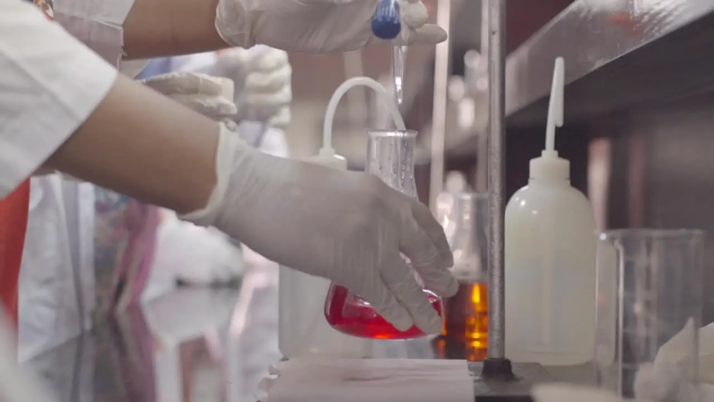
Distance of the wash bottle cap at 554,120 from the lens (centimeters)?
98.6 centimeters from the camera.

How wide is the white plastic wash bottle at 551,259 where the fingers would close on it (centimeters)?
roughly 7.1 centimeters

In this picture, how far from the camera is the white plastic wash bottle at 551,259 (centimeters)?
I'd estimate 97.0 centimeters.

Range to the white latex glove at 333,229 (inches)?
Maybe 32.4 inches.

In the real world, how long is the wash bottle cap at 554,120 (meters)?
Looks like 0.099 meters.

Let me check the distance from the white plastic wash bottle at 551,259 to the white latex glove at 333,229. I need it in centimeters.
About 22.8 centimeters, straight-line.

